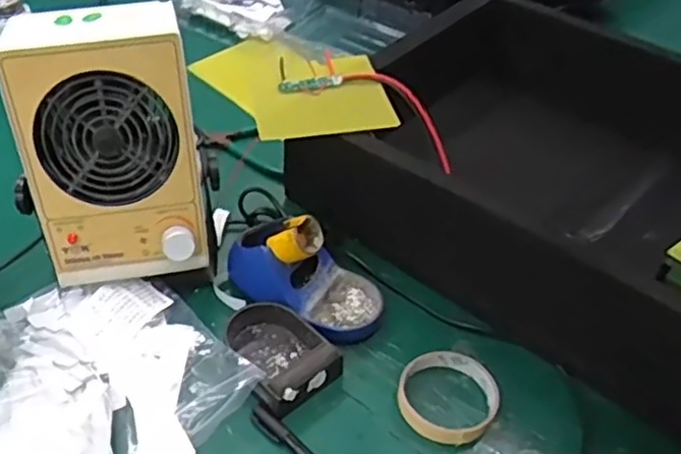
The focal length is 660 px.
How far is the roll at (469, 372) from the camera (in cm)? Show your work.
Opposite edges: (396, 398), (500, 398)
Real size ≈ 8.9 cm
Size in pixels = 500 - 396 = 104 px
Distance from the camera = focal length * real size / size in pixels = 660 * 8.9 / 104 = 56.5 cm
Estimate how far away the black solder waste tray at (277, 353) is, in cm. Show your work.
Opposite edges: (247, 303), (313, 394)
Real size ≈ 10.1 cm
Size in pixels = sqrt((313 - 247)^2 + (394 - 303)^2) = 112 px
Distance from the camera = focal length * real size / size in pixels = 660 * 10.1 / 112 = 59.5 cm
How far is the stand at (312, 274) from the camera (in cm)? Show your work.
Opposite edges: (249, 228), (354, 344)
Real size ≈ 14.9 cm
Size in pixels = sqrt((354 - 249)^2 + (344 - 228)^2) = 156 px
Distance from the camera = focal length * real size / size in pixels = 660 * 14.9 / 156 = 63.0 cm
